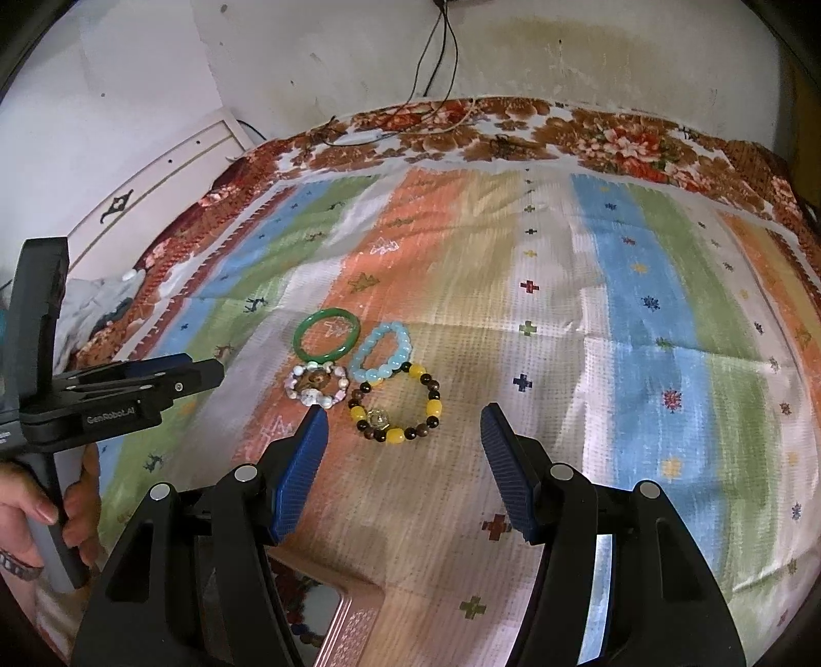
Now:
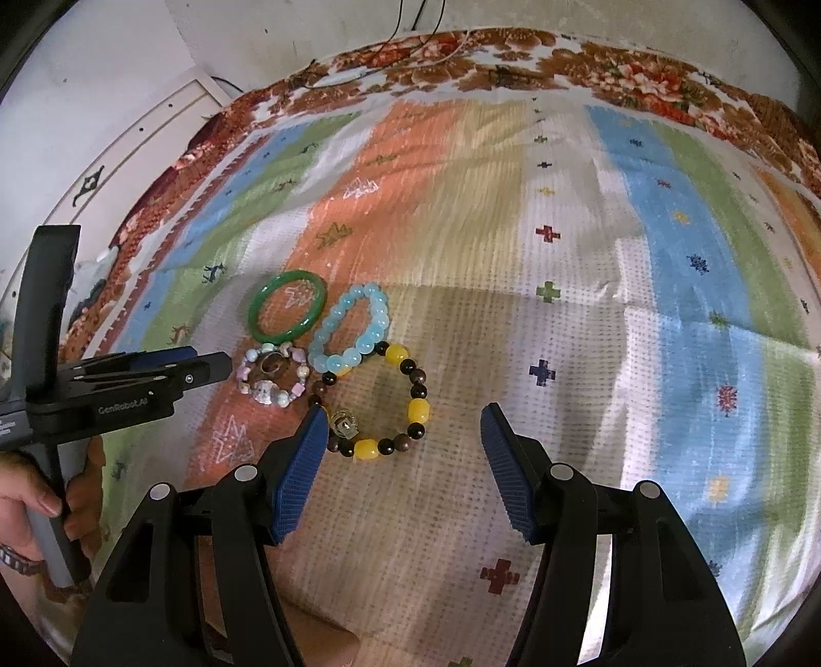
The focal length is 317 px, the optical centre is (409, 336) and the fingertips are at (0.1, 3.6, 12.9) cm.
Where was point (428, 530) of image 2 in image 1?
[441, 493]
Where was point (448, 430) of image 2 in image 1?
[456, 422]
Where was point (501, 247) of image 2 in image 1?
[494, 296]
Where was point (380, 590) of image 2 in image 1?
[405, 543]
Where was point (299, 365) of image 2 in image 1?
[339, 378]
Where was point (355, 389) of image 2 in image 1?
[385, 395]
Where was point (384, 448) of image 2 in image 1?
[409, 434]
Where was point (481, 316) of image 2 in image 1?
[479, 345]
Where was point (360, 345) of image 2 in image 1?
[391, 362]
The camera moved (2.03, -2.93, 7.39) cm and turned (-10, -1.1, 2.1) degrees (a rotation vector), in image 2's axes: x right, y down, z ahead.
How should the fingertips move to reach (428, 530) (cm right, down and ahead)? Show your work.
In image 1: (441, 493)
Lens distortion: too large to triangulate
Depth by eye: about 14.3 cm
Right of the camera: about 1.0 cm
Down from the camera: about 10.2 cm
Offset = (right, down, depth) - fingertips = (1.0, 10.2, 14.3) - (0.1, 3.6, 12.9) = (0.9, 6.6, 1.4) cm
Between the fingers? no
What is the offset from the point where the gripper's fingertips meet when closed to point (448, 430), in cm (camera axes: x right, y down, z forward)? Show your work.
In image 1: (456, 422)
Lens distortion: small
Corrected for the turn = (456, 422) rotated by (10, 1.1, -2.1) degrees = (463, 363)
Parallax in y = 363 - 430 = -67 px
Pixels from centre = 363 - 336 = 27 px
Depth = (focal length * move down - pixels from centre * move ahead) / parallax = (317 * (-2.93) - 27 * 7.39) / (-67) = (-928.81 - 199.53) / (-67) = -1128.34 / (-67) = 16.8 cm
Right of the camera: about 2.2 cm
Down from the camera: about 5.2 cm
Offset = (right, down, depth) - fingertips = (2.2, 5.2, 16.8) - (0.1, 3.6, 12.9) = (2.1, 1.6, 3.9) cm
Between the fingers? no
